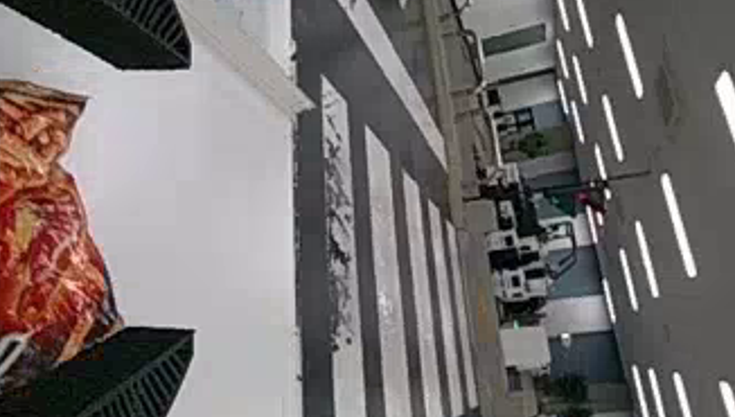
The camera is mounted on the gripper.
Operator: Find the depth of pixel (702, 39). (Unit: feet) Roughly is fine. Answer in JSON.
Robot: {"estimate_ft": 14}
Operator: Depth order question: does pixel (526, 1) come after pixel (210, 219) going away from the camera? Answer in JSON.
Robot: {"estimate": true}
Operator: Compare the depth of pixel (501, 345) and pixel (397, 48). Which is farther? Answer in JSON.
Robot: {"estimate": "pixel (501, 345)"}
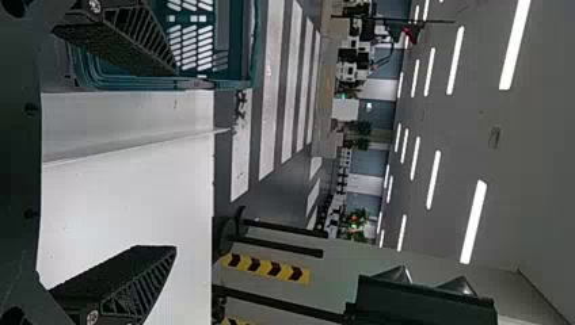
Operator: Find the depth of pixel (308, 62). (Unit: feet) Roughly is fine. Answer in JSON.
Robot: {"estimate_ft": 17}
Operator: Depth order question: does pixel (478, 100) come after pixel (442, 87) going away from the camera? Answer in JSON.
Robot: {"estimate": false}
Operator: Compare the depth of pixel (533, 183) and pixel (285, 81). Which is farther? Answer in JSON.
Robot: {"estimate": "pixel (285, 81)"}
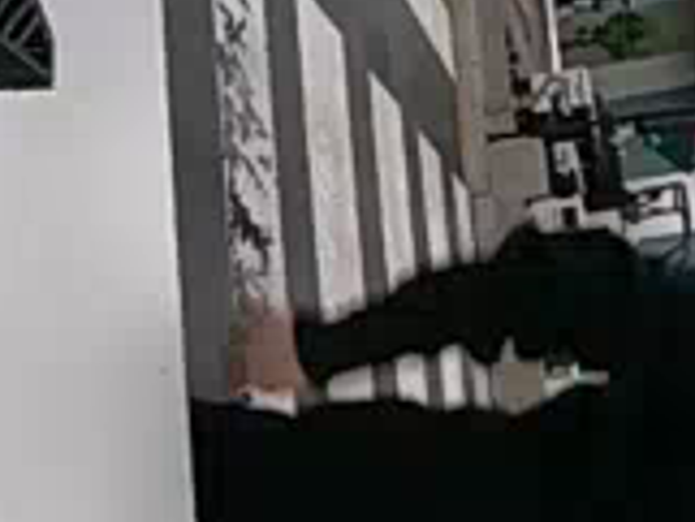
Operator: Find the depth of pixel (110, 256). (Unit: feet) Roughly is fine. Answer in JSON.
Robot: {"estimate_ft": 2}
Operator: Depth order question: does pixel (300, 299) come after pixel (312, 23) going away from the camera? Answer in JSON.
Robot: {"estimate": false}
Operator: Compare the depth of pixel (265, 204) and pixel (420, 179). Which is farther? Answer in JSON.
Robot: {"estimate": "pixel (420, 179)"}
